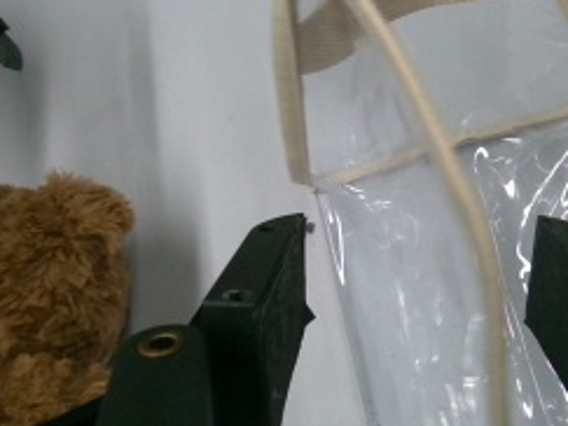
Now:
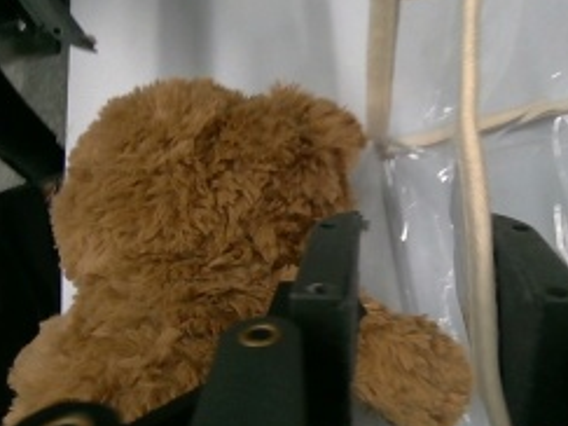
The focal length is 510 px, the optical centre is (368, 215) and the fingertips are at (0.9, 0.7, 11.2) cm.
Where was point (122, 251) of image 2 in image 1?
out of view
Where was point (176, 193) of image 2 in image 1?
out of view
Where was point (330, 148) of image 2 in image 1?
[87, 235]
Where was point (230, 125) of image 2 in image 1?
out of view
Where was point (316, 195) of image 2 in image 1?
[60, 284]
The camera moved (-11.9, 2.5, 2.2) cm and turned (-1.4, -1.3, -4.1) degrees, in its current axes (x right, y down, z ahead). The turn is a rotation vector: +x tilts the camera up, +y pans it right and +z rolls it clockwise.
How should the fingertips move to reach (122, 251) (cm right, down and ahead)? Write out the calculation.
Same point in image 1: out of view, so can't triangulate
Depth by eye ≈ 18.8 cm
Right of the camera = (x - centre x) * depth / focal length = (122 - 368) * 18.8 / 510 = -9.1 cm
Down from the camera = (y - centre y) * depth / focal length = (251 - 215) * 18.8 / 510 = 1.3 cm
From the fingertips = (right, down, depth) - fingertips = (-9.1, 1.3, 18.8) - (0.9, 0.7, 11.2) = (-10.0, 0.6, 7.6) cm
Between the fingers? no
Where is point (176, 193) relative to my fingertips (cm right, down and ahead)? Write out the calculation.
Same point in image 1: out of view, so can't triangulate
Depth by eye ≈ 19.1 cm
Right of the camera = (x - centre x) * depth / focal length = (176 - 368) * 19.1 / 510 = -7.2 cm
Down from the camera = (y - centre y) * depth / focal length = (193 - 215) * 19.1 / 510 = -0.8 cm
From the fingertips = (right, down, depth) - fingertips = (-7.2, -0.8, 19.1) - (0.9, 0.7, 11.2) = (-8.1, -1.5, 7.9) cm
Between the fingers? no
